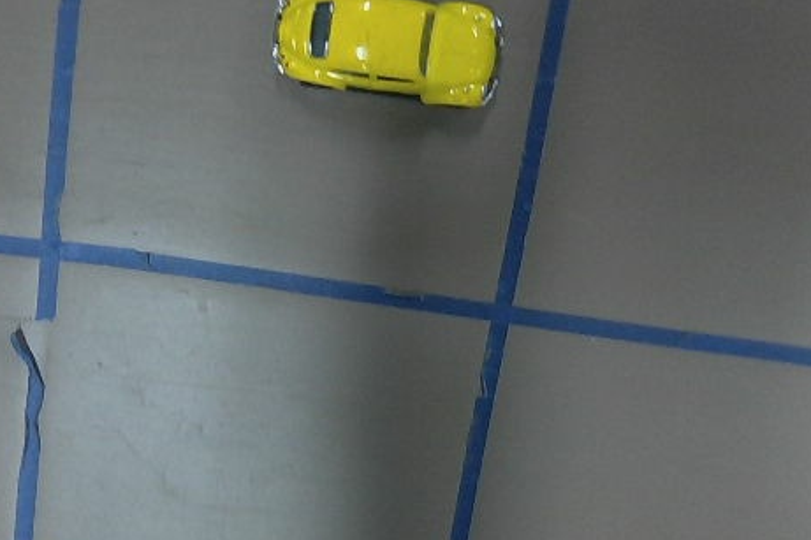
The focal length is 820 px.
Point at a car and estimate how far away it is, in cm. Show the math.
Pixel: (340, 37)
Edges: (275, 28), (498, 59)
Size in the image = sqrt((498 - 275)^2 + (59 - 28)^2) = 225 px
Actual size: about 10.9 cm
Distance = focal length * actual size / size in the image = 820 * 10.9 / 225 = 39.7 cm
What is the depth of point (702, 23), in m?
0.415
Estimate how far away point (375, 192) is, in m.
0.427
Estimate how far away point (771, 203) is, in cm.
43.2
